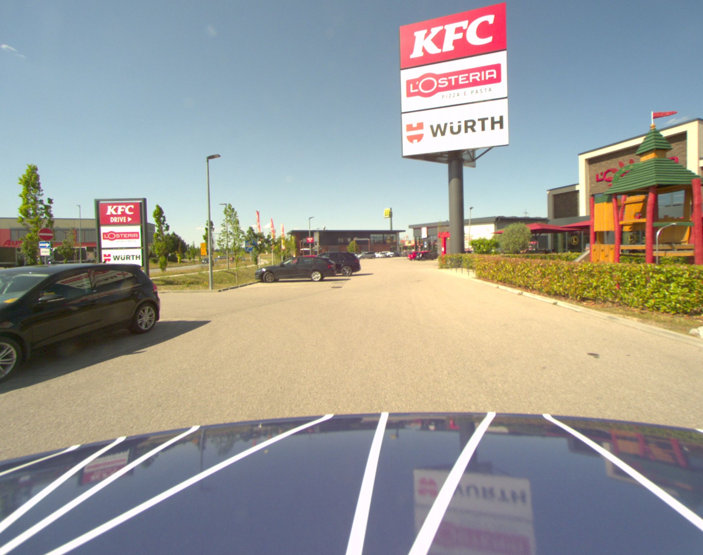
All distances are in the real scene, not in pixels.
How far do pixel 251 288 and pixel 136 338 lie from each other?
9950mm

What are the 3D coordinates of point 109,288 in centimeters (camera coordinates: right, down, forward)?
(-450, 18, 653)

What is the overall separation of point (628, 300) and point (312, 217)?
105ft

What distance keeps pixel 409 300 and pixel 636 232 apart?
845 cm

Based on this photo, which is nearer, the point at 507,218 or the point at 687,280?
the point at 687,280

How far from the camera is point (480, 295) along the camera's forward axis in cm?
1084

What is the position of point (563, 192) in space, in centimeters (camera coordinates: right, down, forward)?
(1983, -784, 2681)

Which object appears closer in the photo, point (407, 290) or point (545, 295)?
point (545, 295)

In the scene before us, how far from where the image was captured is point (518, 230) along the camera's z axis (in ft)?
52.5

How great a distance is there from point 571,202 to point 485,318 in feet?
87.6

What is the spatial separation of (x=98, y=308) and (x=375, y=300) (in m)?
7.20

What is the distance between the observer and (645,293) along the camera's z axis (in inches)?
239

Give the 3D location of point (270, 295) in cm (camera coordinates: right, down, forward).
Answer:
(-315, 71, 1331)

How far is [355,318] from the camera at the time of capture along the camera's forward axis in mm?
8089

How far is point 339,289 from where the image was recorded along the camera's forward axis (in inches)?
596

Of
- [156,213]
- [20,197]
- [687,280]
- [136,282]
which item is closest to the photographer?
[687,280]

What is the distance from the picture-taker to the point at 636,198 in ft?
30.9

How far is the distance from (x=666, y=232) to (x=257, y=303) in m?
12.6

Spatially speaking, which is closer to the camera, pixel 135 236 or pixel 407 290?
pixel 407 290

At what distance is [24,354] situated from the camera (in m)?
4.94

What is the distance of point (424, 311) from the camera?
28.2 ft

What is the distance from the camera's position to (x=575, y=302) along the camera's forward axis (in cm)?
762

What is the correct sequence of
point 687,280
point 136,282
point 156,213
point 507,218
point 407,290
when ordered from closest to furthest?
point 687,280, point 136,282, point 407,290, point 156,213, point 507,218
